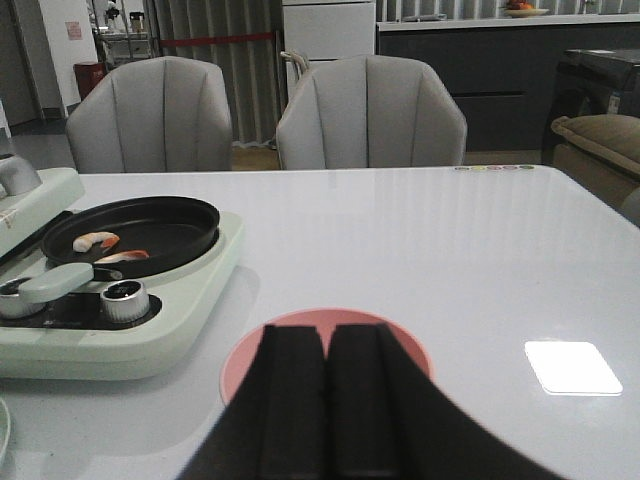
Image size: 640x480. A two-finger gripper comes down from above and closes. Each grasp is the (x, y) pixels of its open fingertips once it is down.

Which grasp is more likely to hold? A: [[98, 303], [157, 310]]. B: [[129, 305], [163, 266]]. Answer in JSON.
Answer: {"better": "A", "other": "finger_hits_object"}

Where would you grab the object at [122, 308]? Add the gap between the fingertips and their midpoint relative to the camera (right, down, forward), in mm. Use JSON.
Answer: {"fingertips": [[87, 316], [163, 299]], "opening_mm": 56, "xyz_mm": [-148, 62, 386]}

